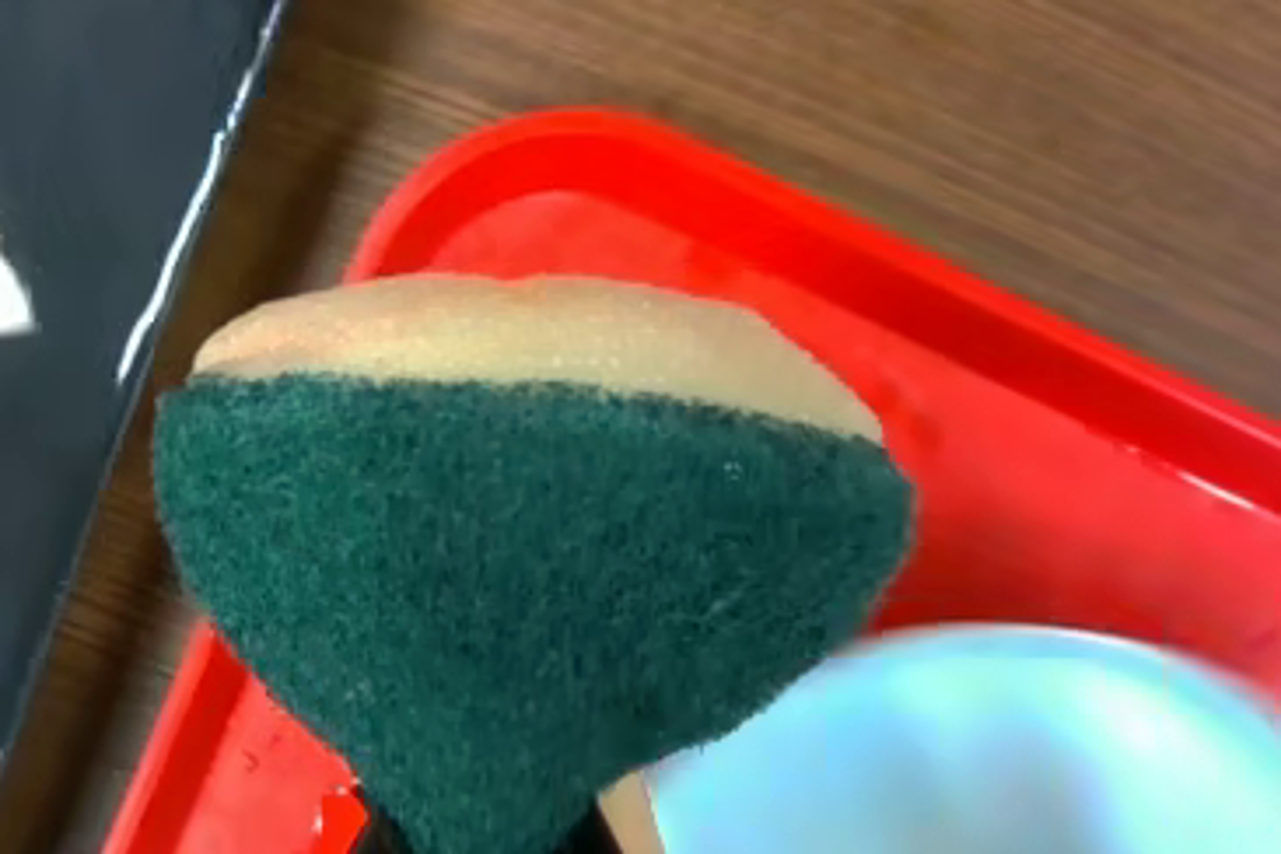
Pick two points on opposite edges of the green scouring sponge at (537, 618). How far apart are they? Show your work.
Physical span ~ 4.2 cm
Endpoints: (319, 731), (875, 443)
Apparent span = sqrt((875 - 319)**2 + (731 - 443)**2) = 626 px
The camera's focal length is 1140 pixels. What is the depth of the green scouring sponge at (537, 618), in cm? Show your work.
Depth = focal length * physical span / apparent span = 1140 * 4.2 / 626 = 7.6 cm
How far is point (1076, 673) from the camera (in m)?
0.236
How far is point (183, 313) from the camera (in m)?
0.235
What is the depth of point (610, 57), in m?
0.241
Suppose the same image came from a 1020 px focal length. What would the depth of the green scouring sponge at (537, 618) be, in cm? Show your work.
Depth = focal length * physical span / apparent span = 1020 * 4.2 / 626 = 6.8 cm
